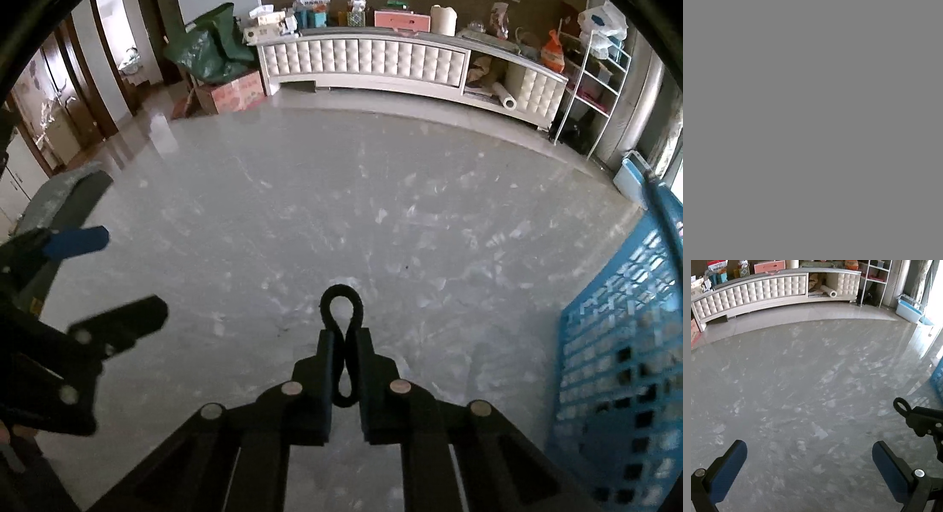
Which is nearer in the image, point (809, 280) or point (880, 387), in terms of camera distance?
point (880, 387)

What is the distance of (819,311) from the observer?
1.272 m

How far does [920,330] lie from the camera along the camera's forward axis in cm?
41.8

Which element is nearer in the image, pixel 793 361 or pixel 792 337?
pixel 793 361

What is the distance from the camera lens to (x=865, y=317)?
1310 mm

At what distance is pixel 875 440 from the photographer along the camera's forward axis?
0.585ft

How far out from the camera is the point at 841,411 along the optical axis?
0.202m

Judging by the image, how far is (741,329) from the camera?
105.6 cm

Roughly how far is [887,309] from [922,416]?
1.893 meters

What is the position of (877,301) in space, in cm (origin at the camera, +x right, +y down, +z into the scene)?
(73.5, -103.2, 147.8)

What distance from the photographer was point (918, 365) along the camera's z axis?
0.933ft

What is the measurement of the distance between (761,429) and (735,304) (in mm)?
1363

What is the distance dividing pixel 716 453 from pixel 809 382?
0.171 m

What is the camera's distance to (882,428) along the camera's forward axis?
18.9 centimetres

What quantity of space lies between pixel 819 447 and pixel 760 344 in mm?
228

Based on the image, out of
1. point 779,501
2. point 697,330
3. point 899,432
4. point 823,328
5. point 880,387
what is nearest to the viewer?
point 779,501

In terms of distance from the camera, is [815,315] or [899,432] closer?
[899,432]

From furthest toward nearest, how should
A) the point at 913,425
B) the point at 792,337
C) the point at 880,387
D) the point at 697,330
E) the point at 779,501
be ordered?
the point at 697,330, the point at 792,337, the point at 880,387, the point at 913,425, the point at 779,501

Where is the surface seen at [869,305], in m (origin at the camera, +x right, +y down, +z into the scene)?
(0.631, -0.961, 1.514)

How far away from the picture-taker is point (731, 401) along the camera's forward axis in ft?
0.648

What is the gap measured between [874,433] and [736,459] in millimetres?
169

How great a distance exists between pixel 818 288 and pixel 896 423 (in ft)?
5.366

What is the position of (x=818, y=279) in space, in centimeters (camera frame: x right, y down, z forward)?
(3.1, -118.3, 134.9)
